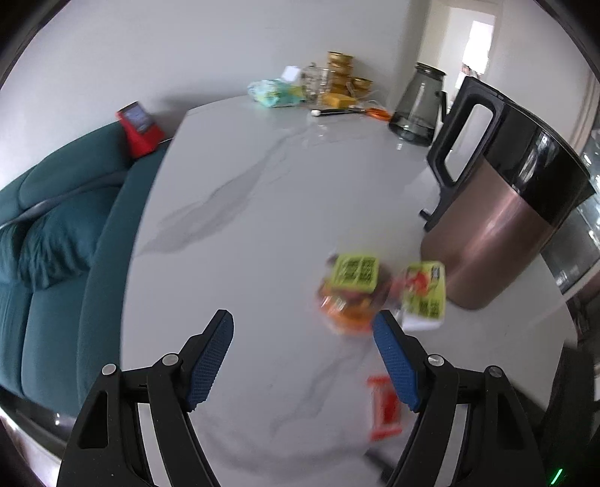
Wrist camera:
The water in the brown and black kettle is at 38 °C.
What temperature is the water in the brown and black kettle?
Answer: The water in the kettle is at 38 °C.
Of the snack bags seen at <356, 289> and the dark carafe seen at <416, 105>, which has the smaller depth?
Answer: snack bags
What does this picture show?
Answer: A two-fingered gripper is held over a white marble-look table with a kettle, a glass pitcher and some small packaged items on it, beside a teal sofa.
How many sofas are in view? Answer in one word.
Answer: One
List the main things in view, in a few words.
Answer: Table, kettle, glass pitcher, packaged items, sofa, gripper
